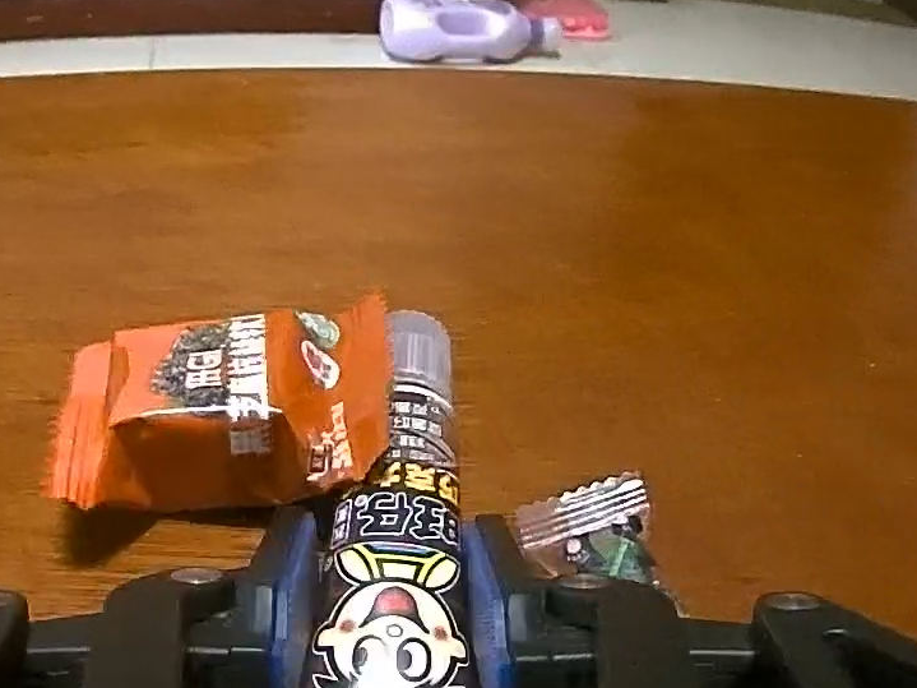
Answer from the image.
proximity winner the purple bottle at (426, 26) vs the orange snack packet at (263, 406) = the orange snack packet
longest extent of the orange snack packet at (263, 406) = 2.8 inches
